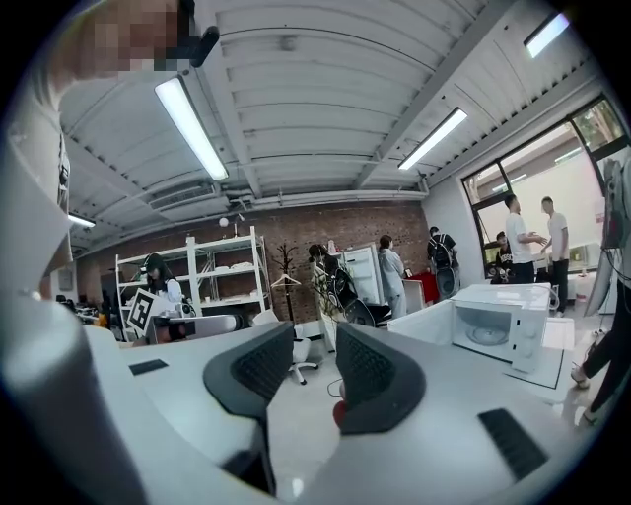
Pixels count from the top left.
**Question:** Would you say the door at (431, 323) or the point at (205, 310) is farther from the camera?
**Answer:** The point at (205, 310)

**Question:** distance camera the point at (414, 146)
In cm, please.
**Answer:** Around 192.5 centimetres

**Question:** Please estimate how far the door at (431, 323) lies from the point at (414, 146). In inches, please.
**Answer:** Around 105.9 inches

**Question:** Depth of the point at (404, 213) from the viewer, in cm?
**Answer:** Around 329.6 centimetres

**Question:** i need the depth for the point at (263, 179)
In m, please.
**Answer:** Around 2.469 metres

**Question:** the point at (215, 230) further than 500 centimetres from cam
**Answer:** No

